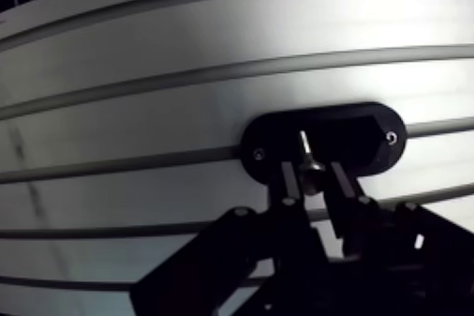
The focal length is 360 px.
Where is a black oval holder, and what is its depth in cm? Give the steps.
Location: (359, 132)
Opposite edges: (239, 152), (408, 134)
Apparent size = √((408 - 239)² + (152 - 134)²) = 170 px
Real size ≈ 10.5 cm
Depth = focal length · real size / apparent size = 360 · 10.5 / 170 = 22.2 cm
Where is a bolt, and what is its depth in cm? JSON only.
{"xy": [304, 151], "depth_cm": 18.9}
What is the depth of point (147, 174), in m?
0.230
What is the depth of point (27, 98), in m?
0.219
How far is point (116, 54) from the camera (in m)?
0.210
